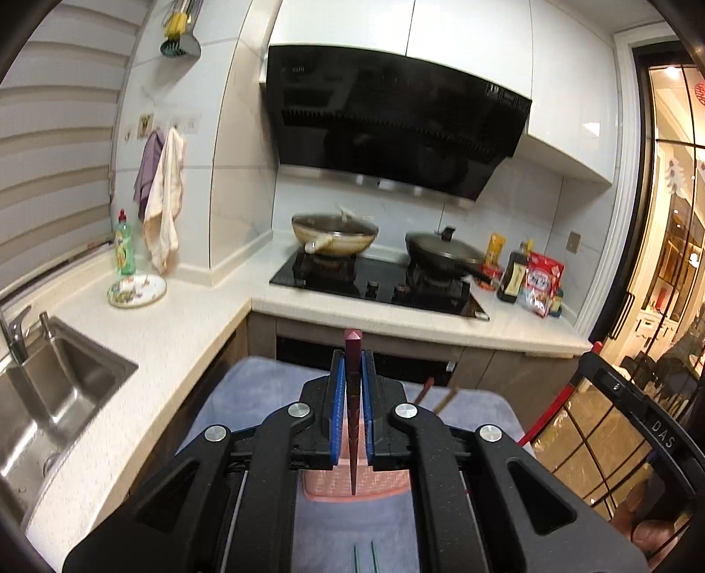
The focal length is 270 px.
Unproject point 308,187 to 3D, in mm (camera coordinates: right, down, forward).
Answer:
(-206, -459, 1199)

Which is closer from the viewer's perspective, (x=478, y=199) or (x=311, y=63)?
(x=311, y=63)

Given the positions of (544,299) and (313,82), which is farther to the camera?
(544,299)

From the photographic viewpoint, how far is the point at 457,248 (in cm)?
91.4

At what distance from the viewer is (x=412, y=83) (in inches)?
26.51

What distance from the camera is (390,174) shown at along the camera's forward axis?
3.535ft

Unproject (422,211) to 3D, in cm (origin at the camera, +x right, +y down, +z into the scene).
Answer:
(32.8, -35.2, 121.6)

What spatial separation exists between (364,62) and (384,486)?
104.5 cm

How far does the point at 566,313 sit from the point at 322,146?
52.48 inches

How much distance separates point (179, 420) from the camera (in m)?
0.41

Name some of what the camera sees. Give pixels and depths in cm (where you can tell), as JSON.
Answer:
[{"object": "tabletop", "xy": [264, 397], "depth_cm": 50.8}, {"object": "pink basket", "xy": [338, 484], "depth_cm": 30.7}, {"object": "dark red chopstick", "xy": [353, 424]}]

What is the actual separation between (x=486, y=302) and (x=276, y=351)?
0.83 meters

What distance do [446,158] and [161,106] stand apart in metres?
1.05

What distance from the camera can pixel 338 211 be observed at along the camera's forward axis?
1241 mm

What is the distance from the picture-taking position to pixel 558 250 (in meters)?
1.13

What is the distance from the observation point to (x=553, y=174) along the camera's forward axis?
1.07 metres

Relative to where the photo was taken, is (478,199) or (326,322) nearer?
(326,322)

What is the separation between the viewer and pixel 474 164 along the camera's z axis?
37.41 inches
